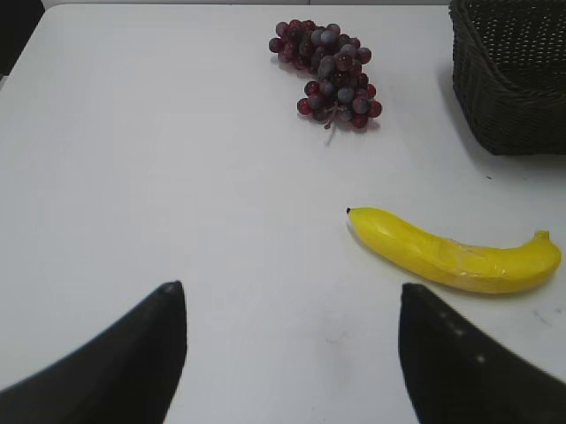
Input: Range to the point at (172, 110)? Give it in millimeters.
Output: approximately 468 mm
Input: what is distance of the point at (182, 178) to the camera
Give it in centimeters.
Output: approximately 41.0 cm
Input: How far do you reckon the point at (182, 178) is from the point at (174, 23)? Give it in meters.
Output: approximately 0.271 m
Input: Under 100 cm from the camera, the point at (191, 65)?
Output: yes
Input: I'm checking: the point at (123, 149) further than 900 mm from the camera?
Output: no
